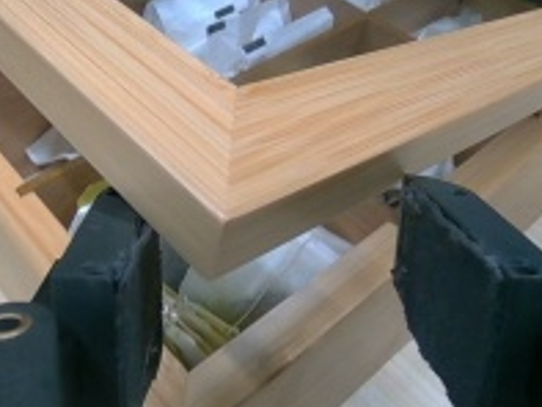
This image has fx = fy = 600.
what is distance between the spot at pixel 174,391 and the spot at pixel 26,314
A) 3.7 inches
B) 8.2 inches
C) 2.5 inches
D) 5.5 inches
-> C
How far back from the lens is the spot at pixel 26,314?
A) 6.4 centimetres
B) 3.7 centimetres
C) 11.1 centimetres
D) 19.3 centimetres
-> A
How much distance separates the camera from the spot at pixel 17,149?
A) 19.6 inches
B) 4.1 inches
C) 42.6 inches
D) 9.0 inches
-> D
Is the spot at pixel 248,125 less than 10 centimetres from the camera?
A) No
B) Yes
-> B
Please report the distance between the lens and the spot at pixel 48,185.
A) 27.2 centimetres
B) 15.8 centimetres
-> B
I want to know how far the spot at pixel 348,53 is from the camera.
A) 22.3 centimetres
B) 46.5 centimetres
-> A
